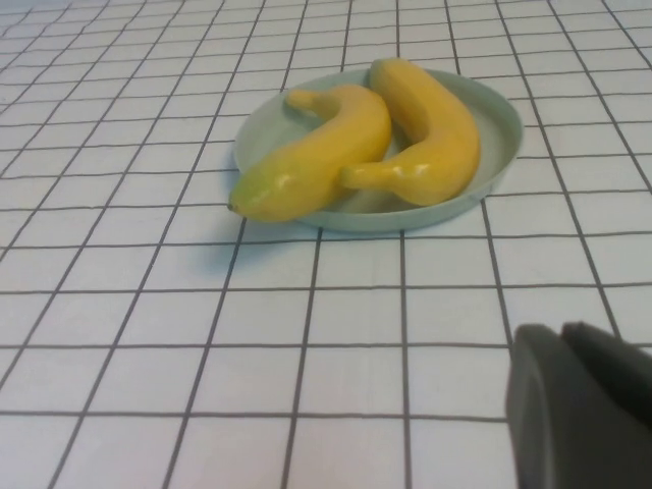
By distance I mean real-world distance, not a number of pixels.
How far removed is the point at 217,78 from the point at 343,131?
231mm

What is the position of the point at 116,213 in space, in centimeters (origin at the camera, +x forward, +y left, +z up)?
(40.7, 13.6, 2.9)

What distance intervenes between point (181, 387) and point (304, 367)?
58mm

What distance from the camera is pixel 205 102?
516mm

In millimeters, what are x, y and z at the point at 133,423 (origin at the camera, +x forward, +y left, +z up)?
(280, 85, -74)

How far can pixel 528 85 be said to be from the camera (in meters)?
0.483

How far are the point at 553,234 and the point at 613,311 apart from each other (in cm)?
6.1

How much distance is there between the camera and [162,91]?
0.542 meters

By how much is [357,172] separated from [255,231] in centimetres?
8.0

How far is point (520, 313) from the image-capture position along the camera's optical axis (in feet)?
1.007

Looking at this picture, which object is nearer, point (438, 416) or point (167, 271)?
point (438, 416)

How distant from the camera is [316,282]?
1.105 feet

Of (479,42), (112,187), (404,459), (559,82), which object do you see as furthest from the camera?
(479,42)

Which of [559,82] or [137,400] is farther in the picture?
[559,82]

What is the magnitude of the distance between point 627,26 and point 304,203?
39.0cm

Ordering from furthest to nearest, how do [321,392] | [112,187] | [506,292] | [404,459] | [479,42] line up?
[479,42]
[112,187]
[506,292]
[321,392]
[404,459]

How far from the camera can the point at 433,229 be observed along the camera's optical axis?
1.185ft

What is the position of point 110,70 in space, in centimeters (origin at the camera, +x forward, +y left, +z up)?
(58.8, 20.1, 17.7)

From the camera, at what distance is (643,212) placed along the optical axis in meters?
0.355

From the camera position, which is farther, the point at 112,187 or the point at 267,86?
the point at 267,86

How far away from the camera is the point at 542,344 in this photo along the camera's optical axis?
0.339 ft

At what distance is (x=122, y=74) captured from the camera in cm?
57.7
